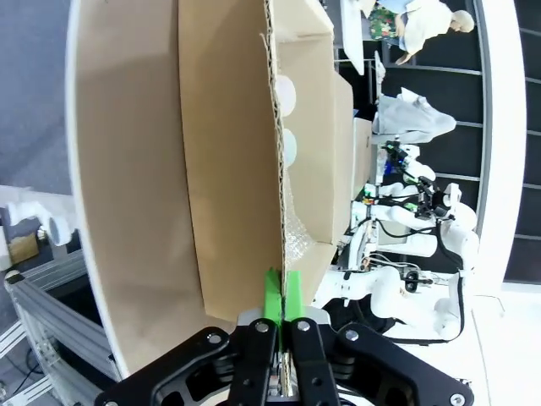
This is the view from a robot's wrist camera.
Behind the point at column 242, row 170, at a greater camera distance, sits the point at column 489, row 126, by 340.7cm.
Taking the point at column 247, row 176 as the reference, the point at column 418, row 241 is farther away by 395.9cm.
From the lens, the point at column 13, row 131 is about 73.4cm away.
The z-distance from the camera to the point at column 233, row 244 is 26.7cm.
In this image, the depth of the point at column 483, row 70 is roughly 351.6cm.
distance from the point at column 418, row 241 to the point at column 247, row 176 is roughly 457.9cm
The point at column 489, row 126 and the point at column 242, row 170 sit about 490.1cm from each other.
